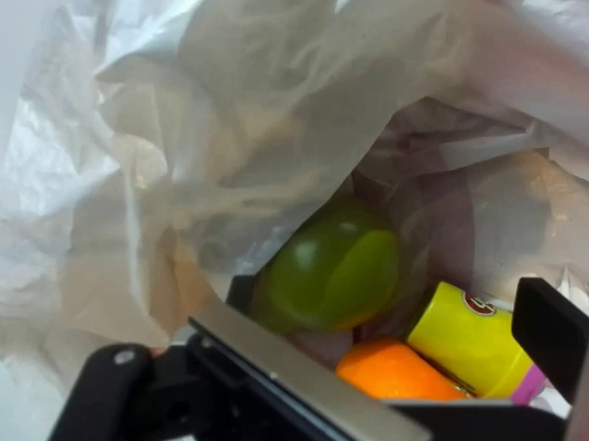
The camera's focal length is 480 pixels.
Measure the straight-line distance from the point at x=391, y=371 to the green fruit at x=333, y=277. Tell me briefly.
Best guess: 6.0 cm.
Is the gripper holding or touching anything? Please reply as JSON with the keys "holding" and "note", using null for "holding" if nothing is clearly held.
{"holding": null, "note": "Nothing is clearly gripped, and whether the jaws touch anything is hard to tell."}
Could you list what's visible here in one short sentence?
A crinkled whitish plastic bag, a round green fruit-like item, something bright orange, a yellow container and parts of a gripper are in view.
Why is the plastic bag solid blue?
It isn't blue; it's whitish and translucent.
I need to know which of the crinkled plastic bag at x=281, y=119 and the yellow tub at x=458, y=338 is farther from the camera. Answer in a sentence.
The yellow tub is farther.
